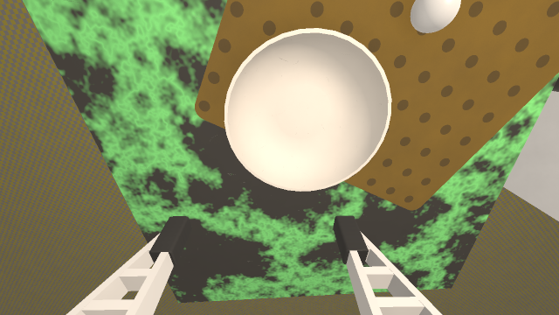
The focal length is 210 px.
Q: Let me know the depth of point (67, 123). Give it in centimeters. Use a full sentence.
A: The estimated depth of point (67, 123) from the camera is 95.8 centimetres.
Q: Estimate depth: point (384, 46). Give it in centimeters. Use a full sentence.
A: The range from the camera to point (384, 46) is 20.2 centimetres.
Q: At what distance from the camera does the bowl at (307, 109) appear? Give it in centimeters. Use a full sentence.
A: In camera coordinates, the bowl at (307, 109) has a depth of 22.5 centimetres.
